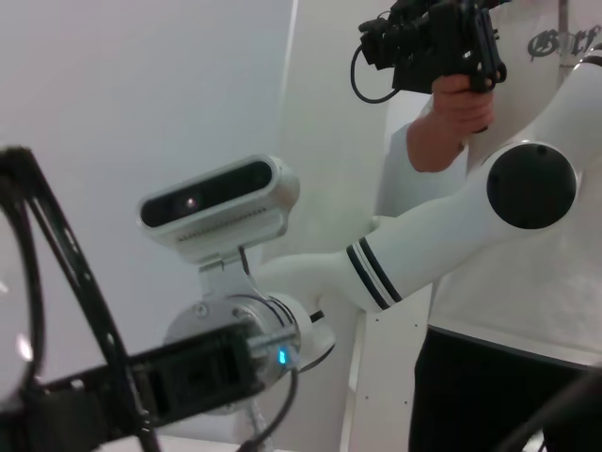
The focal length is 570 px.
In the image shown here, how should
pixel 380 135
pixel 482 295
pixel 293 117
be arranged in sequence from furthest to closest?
pixel 380 135
pixel 293 117
pixel 482 295

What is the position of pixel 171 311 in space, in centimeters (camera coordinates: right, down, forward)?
(-15.6, 10.4, 72.5)

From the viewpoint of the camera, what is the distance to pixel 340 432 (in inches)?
72.41

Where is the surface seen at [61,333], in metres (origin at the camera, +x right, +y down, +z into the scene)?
(-0.291, 0.131, 0.720)

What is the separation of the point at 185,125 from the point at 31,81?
196 mm

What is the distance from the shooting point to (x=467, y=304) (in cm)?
95.9

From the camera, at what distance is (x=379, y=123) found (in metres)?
2.009

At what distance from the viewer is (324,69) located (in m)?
1.803

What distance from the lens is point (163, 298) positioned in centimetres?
72.5

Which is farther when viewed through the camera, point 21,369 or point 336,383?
point 336,383

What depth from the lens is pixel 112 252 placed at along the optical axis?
28.40 inches

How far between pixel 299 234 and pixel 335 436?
0.686m

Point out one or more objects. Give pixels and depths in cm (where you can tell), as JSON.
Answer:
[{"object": "glasses", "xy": [35, 301]}, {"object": "person", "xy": [489, 312], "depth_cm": 91.1}, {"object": "black hand controller", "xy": [437, 42]}]

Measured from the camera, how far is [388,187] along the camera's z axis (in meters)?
2.488

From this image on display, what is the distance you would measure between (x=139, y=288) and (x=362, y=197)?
1.273m

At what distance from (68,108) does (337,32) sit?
1.277 m

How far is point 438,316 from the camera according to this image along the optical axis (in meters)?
1.025

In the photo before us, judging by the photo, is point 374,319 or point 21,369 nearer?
point 21,369
